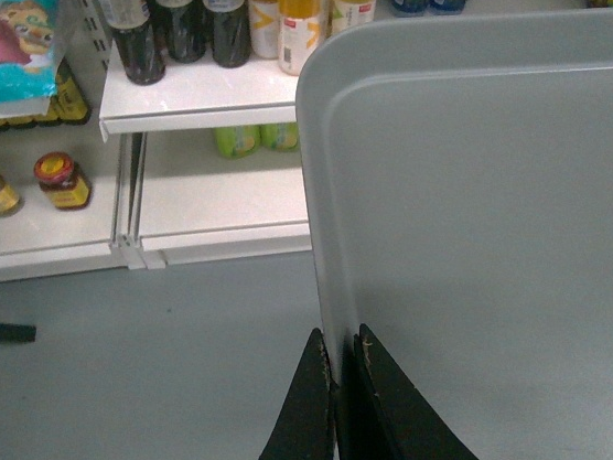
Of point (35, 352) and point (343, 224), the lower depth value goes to point (343, 224).
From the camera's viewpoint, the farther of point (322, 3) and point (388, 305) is point (322, 3).
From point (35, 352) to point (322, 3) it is 887 millimetres.
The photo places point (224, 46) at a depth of 725 millimetres.
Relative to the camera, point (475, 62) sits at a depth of 148 millimetres.
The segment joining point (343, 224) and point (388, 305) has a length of 25 millimetres.
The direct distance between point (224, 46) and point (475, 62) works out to 655 millimetres.
